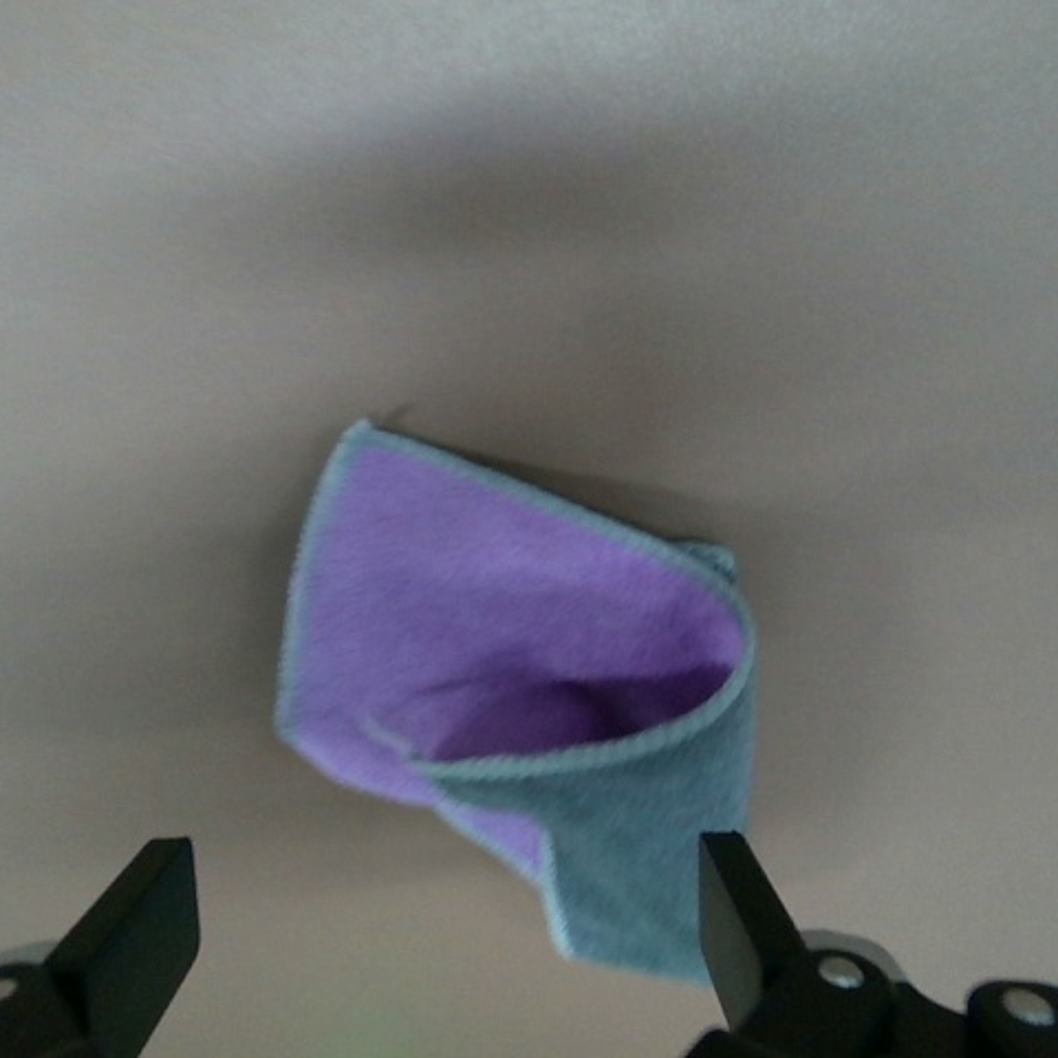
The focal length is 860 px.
estimated width of the towel seen at (525,666): 14.2 cm
the towel seen at (525,666) camera distance: 25.4 cm
